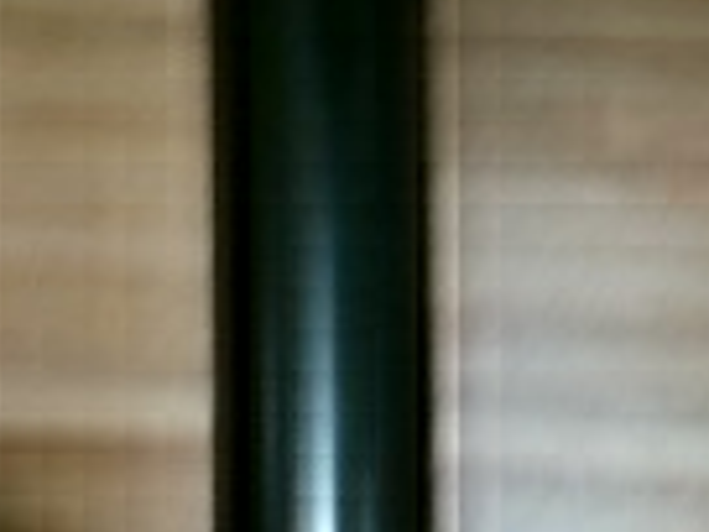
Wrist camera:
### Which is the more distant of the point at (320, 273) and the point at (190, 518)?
The point at (190, 518).

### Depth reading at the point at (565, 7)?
21.2 centimetres.

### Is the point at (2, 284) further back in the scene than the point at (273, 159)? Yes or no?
Yes.

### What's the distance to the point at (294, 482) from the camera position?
15.3 centimetres.

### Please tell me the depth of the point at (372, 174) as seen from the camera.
15.4 centimetres.

